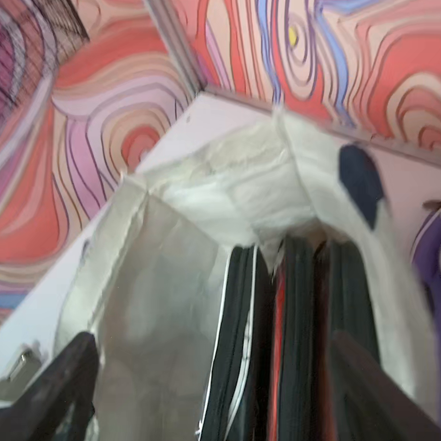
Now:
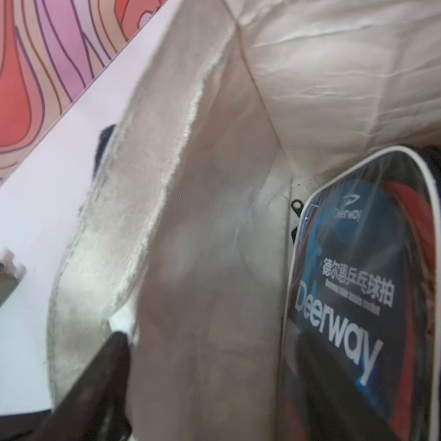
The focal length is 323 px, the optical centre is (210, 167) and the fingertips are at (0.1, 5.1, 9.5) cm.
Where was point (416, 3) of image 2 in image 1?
[218, 181]
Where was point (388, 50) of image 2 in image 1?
[225, 196]
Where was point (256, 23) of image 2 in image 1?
[157, 191]
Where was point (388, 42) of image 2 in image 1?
[222, 193]
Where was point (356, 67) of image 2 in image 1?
[217, 203]
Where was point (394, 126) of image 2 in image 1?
[266, 228]
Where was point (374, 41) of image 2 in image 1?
[216, 193]
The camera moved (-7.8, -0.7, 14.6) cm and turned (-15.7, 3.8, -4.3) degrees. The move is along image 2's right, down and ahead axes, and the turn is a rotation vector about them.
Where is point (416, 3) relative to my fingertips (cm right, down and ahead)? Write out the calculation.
Match in image 1: (218, 181)
Lens distortion: small
With the camera's turn undone = (218, 181) rotated by (15.7, -3.8, 4.3) degrees = (199, 91)
Disparity in x = 199 - 416 = -217 px
Pixels from centre = 199 - 210 = -11 px
Depth = (focal length * move right - pixels from centre * move ahead) / disparity = (323 * (-7.8) - (-11) * 14.6) / (-217) = (-2519.4 - (-160.6)) / (-217) = -2358.8 / (-217) = 10.9 cm
Right of the camera ≈ 7.0 cm
Down from the camera ≈ -5.2 cm
Offset = (right, down, depth) - fingertips = (7.0, -5.2, 10.9) - (0.1, 5.1, 9.5) = (6.9, -10.3, 1.4) cm
Would the fingertips close on that exact spot? no
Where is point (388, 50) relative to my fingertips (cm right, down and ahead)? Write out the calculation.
Match in image 1: (225, 196)
Lens distortion: small
With the camera's turn undone = (225, 196) rotated by (15.7, -3.8, 4.3) degrees = (205, 107)
Disparity in x = 205 - 388 = -183 px
Pixels from centre = 205 - 210 = -5 px
Depth = (focal length * move right - pixels from centre * move ahead) / disparity = (323 * (-7.8) - (-5) * 14.6) / (-183) = (-2519.4 - (-73)) / (-183) = -2446.4 / (-183) = 13.4 cm
Right of the camera ≈ 7.5 cm
Down from the camera ≈ -4.5 cm
Offset = (right, down, depth) - fingertips = (7.5, -4.5, 13.4) - (0.1, 5.1, 9.5) = (7.4, -9.6, 3.9) cm
Would the fingertips close on that exact spot? no
